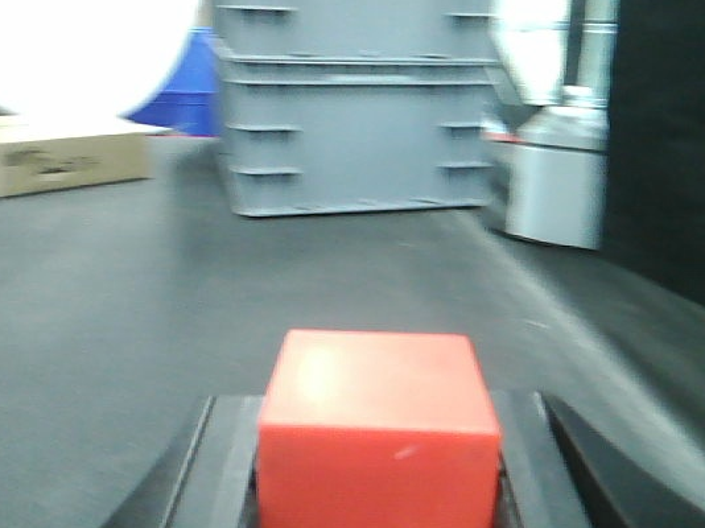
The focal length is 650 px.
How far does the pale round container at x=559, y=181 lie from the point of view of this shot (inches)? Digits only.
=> 34.2
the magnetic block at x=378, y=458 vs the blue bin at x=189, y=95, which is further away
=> blue bin
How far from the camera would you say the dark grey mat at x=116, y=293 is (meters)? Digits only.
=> 0.725
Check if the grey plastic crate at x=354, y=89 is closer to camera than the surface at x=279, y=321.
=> Nope
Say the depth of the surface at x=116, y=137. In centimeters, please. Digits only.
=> 110.3
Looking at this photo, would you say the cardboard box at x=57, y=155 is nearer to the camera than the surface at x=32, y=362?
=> Nope
